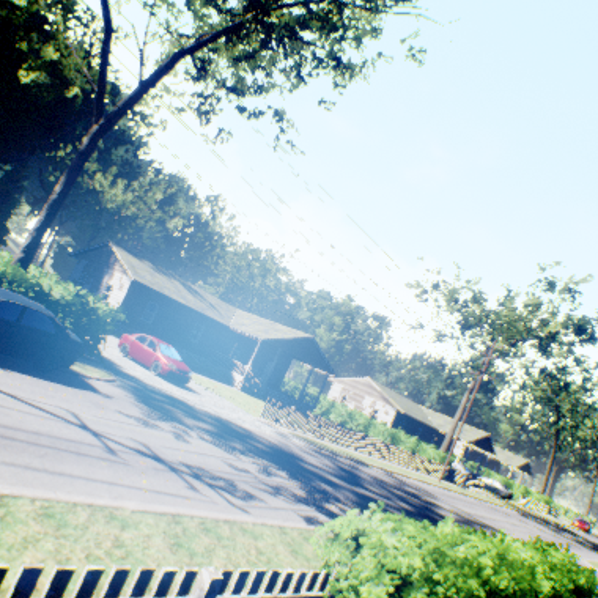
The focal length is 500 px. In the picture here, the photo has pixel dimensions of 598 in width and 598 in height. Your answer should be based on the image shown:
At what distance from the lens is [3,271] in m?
16.5

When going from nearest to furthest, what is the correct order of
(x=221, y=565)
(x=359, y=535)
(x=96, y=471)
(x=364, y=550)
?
1. (x=364, y=550)
2. (x=359, y=535)
3. (x=221, y=565)
4. (x=96, y=471)

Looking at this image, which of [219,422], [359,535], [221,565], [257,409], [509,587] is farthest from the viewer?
[257,409]

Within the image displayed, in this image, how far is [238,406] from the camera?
28075 mm

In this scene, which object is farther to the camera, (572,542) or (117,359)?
(572,542)

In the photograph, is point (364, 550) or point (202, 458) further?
point (202, 458)

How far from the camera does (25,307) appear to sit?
13087mm

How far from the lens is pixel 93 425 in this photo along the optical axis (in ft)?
35.3

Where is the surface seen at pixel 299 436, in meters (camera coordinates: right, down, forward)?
(-0.05, 7.27, 26.35)

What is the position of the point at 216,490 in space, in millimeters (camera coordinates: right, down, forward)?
(-1756, 4012, 10359)

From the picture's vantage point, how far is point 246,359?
46.9 metres

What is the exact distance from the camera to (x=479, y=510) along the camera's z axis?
32.5 meters

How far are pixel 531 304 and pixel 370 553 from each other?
45.5m

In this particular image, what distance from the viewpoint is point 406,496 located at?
2318cm

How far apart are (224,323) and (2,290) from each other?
29.3m

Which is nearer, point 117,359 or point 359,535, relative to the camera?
point 359,535

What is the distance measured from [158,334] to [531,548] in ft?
111

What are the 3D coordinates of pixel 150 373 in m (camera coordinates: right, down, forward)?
(-7.47, 3.77, 24.51)

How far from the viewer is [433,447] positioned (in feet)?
154

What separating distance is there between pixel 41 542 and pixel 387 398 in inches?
2392

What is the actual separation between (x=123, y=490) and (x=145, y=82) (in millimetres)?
16763

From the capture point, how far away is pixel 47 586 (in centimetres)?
267

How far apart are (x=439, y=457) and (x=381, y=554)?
44149 mm
